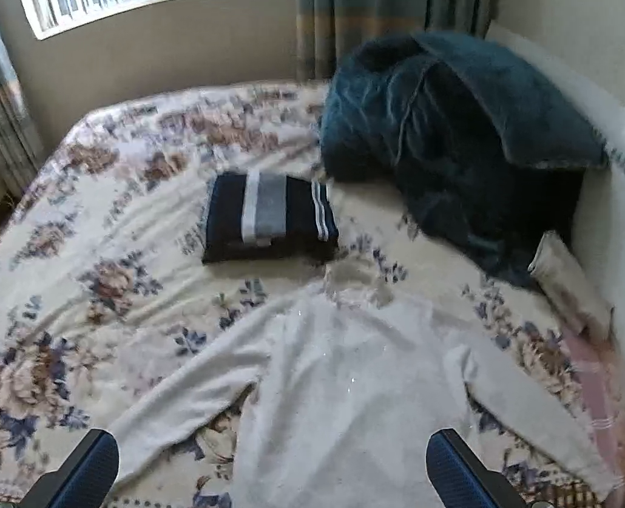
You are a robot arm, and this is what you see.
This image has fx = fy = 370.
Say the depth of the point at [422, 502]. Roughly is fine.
Around 45 cm
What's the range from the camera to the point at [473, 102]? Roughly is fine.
Around 87 cm
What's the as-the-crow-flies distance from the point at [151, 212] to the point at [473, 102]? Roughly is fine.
Around 90 cm
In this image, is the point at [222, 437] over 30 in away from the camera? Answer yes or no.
No
